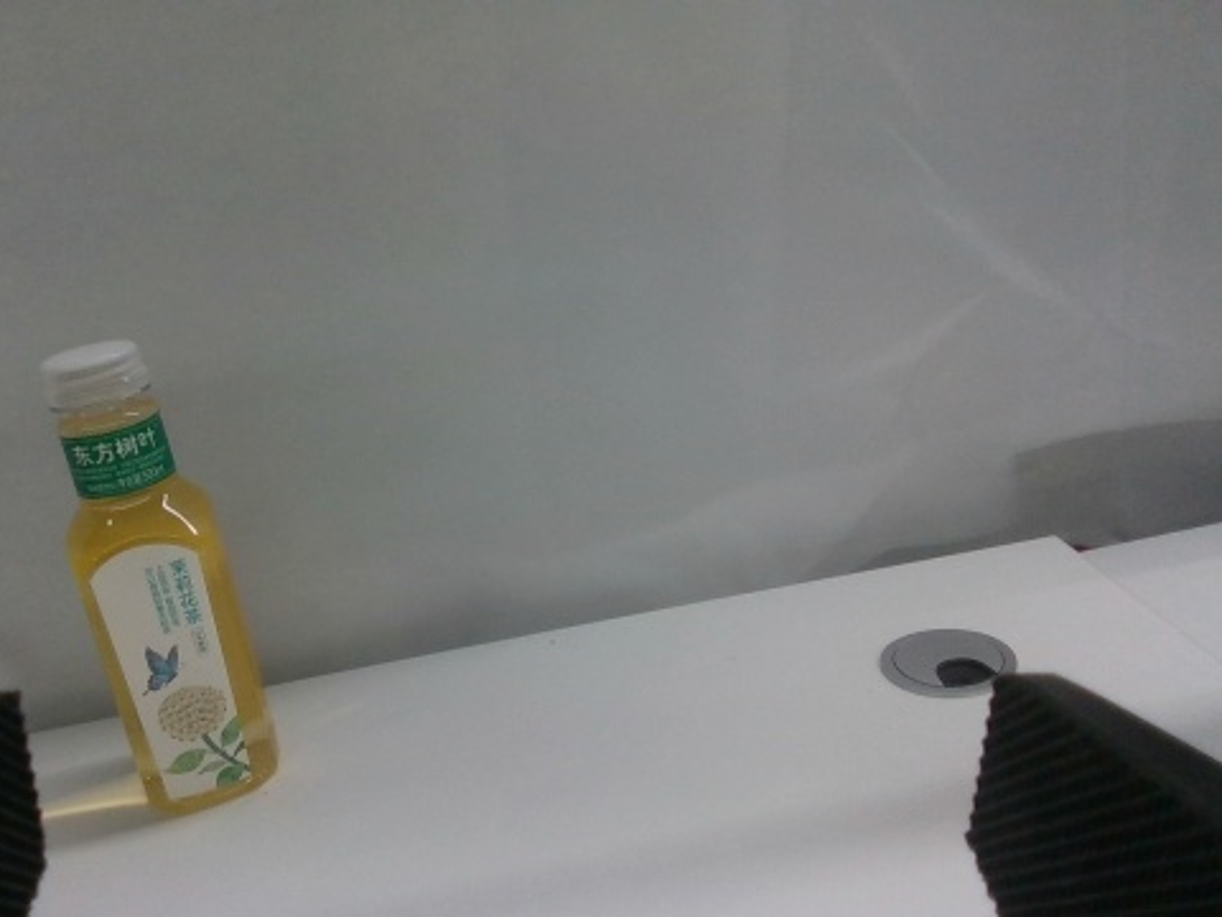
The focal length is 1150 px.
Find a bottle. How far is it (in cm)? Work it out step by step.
Pixel: (146, 538)
Edges: (85, 348), (221, 802)
Apparent size = √((221 - 85)² + (802 - 348)²) = 474 px
Physical size ≈ 21.3 cm
Distance from the camera = focal length × physical size / apparent size = 1150 × 21.3 / 474 = 51.7 cm
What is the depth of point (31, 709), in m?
0.639
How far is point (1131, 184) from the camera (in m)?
0.610
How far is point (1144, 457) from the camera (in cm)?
66.3
